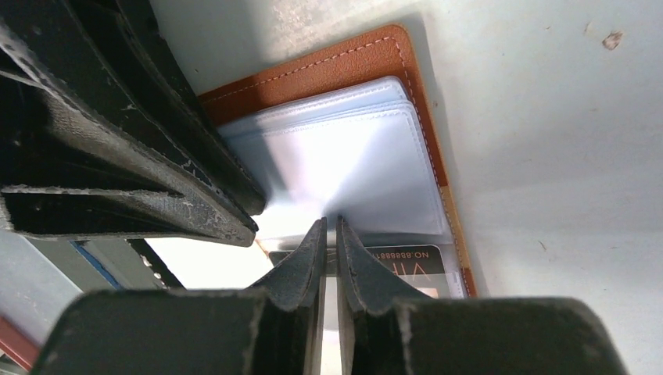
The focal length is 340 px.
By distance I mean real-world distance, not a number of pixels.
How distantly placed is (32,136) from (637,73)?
0.570 ft

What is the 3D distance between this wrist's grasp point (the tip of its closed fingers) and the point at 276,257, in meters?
0.05

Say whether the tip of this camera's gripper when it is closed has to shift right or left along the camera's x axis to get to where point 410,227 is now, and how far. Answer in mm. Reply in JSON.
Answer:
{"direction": "right", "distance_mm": 32}

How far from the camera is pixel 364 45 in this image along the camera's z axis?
0.10 meters

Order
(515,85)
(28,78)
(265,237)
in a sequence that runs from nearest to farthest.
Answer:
(28,78) → (515,85) → (265,237)

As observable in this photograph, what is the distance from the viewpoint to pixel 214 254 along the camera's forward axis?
20.6 centimetres

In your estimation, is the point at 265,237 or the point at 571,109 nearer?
the point at 571,109

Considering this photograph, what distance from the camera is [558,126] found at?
0.334ft

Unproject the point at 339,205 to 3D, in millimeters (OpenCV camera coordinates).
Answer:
(2, 7, 143)

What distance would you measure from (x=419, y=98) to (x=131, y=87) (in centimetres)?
9.5

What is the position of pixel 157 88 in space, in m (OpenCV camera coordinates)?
(-0.060, -0.033, 0.113)

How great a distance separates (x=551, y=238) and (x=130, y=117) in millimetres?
148

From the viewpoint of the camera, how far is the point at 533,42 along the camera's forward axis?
0.09 metres

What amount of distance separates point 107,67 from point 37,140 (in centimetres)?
3.6

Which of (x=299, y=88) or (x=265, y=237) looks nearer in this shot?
(x=299, y=88)

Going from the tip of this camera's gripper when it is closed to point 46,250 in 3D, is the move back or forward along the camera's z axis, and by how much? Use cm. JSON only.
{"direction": "forward", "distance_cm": 12.4}

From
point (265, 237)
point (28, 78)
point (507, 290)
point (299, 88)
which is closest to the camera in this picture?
point (28, 78)

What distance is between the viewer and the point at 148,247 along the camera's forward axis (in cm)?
22.9

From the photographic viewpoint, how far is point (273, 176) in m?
0.14

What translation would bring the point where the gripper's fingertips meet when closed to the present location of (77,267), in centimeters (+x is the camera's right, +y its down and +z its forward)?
(-21.1, 4.9, 12.6)

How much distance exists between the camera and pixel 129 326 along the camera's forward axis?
31 mm

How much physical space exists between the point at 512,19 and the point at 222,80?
10.0cm

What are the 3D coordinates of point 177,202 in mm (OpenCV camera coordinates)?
(-56, 5, 121)

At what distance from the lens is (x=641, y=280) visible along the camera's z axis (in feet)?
0.40

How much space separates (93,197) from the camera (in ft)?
0.39

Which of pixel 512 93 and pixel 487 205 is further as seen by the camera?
pixel 487 205
